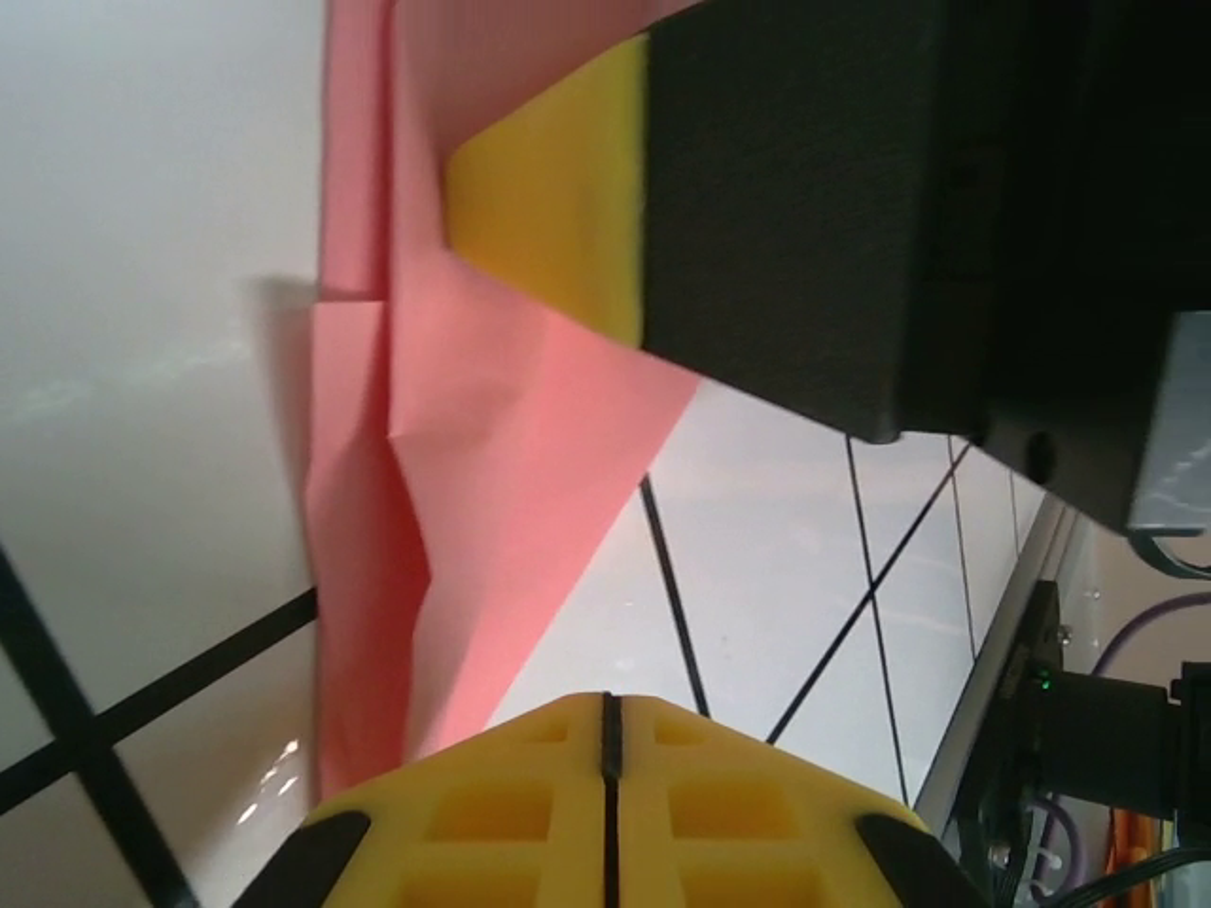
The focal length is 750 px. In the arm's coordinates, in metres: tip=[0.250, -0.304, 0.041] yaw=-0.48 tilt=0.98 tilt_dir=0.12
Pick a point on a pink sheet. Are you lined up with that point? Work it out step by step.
Pink sheet: at (485, 434)
Spot straight below the gripper: (445, 685)
Gap right in the picture ≈ 0.007 m
Gap up in the picture ≈ 0.039 m
Picture right, in the arm's axes = (cos(yaw), sin(yaw)) = (cos(-0.48), sin(-0.48)) = (0.887, -0.462)
Picture up, in the arm's axes = (-sin(yaw), cos(yaw)) = (0.462, 0.887)
Move = gap right * picture right + gap up * picture up = 0.007 * (0.887, -0.462) + 0.039 * (0.462, 0.887) = (0.024, 0.031) m
Target = tip + move = (0.250, -0.304) + (0.024, 0.031) = (0.274, -0.273) m
Distance to move = sqrt(0.024^2 + 0.031^2) = 0.039 m
Lined up (within 0.02 m)? 0.039 >= 0.02, so no
